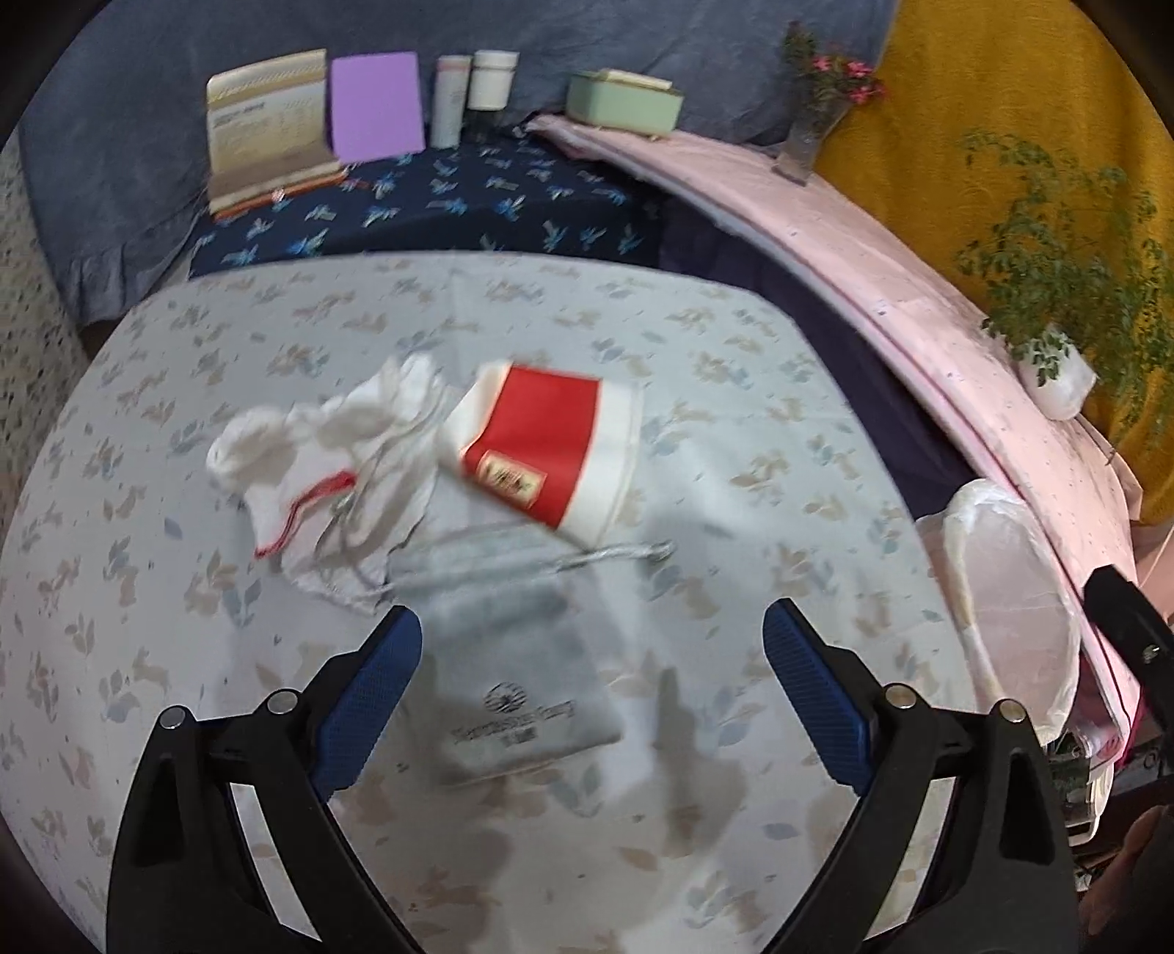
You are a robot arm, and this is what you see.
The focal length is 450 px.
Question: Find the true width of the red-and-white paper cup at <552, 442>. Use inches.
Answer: 3.2 in

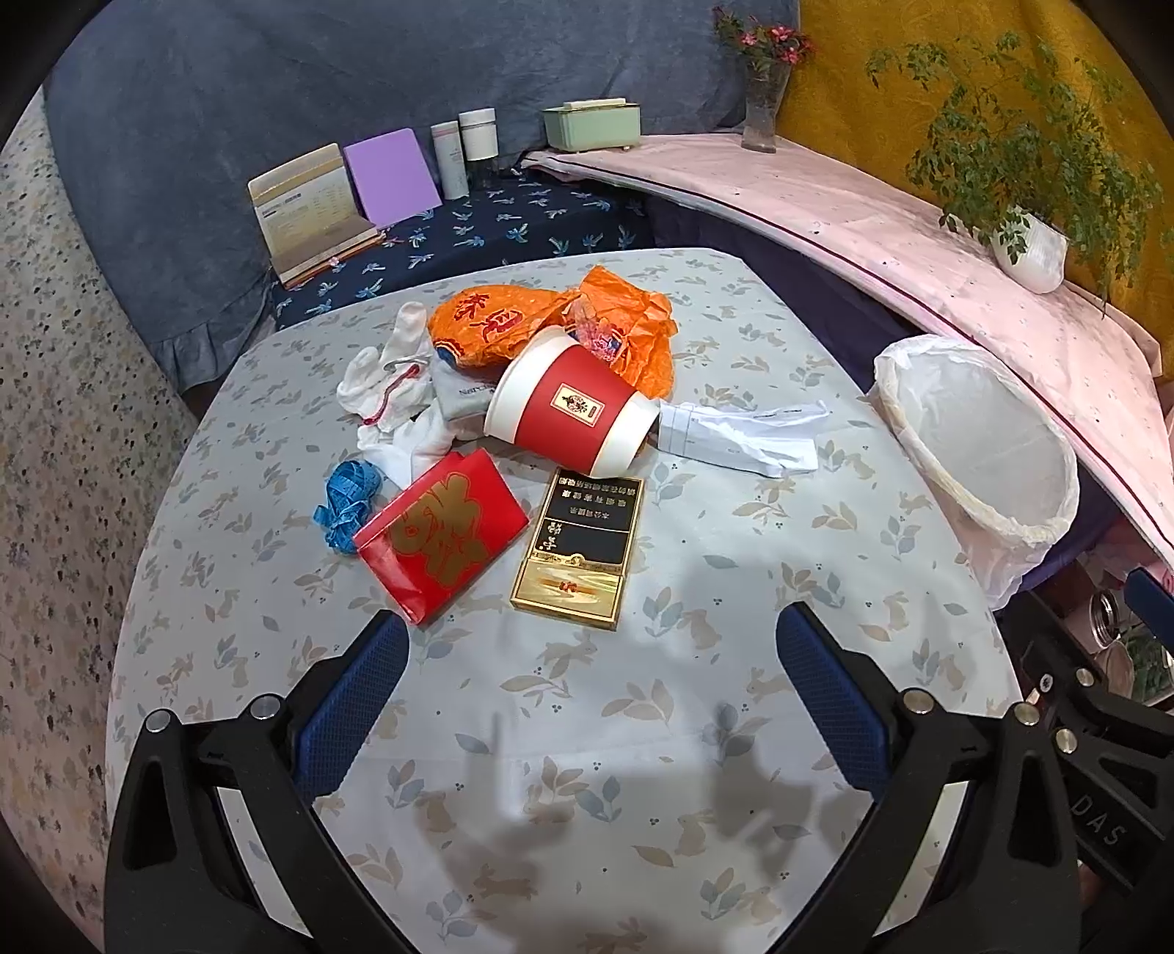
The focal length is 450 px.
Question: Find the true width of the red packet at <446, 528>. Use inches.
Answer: 2.4 in

